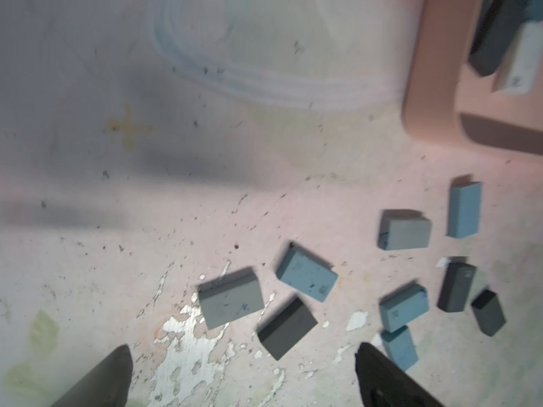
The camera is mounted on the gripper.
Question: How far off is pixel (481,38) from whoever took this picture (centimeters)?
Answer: approx. 19.7 cm

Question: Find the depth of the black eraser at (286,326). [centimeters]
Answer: approx. 17.4 cm

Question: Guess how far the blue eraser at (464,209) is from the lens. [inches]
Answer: approx. 8.8 in

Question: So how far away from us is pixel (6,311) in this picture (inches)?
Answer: approx. 4.4 in

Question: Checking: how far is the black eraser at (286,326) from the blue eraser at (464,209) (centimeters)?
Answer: approx. 18.4 cm

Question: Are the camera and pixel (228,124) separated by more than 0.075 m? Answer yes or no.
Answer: yes

